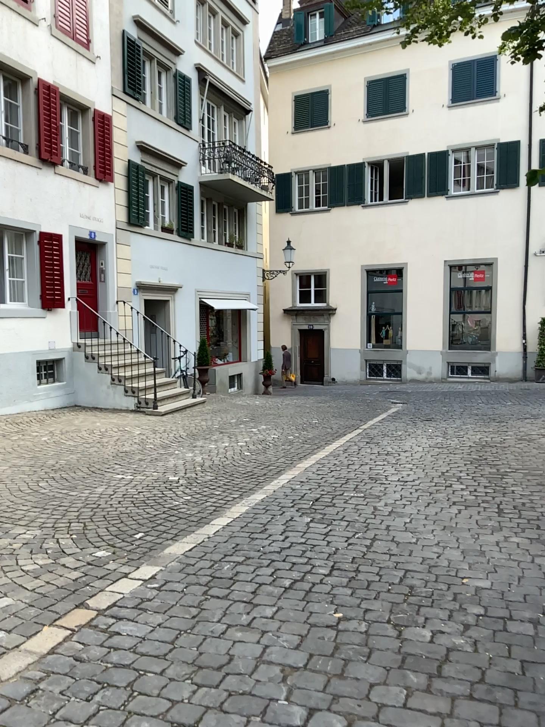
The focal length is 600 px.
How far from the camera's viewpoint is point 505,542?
12.8 ft

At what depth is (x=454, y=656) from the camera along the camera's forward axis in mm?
2535

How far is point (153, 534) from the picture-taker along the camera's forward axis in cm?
414

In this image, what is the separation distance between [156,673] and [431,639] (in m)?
1.20

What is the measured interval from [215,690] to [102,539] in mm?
1936

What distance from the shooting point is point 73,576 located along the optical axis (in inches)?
134

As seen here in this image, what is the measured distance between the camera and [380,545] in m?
3.89

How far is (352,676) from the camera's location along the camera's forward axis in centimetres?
238

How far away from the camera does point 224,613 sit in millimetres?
2938

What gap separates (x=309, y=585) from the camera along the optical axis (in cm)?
328

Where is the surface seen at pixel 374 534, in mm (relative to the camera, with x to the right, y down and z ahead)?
(688, 1175, 4113)

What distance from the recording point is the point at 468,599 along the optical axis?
3.08 m

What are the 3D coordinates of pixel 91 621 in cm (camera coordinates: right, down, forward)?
(-87, 124, 287)

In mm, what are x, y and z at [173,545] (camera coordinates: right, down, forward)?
(-655, 1199, 3938)
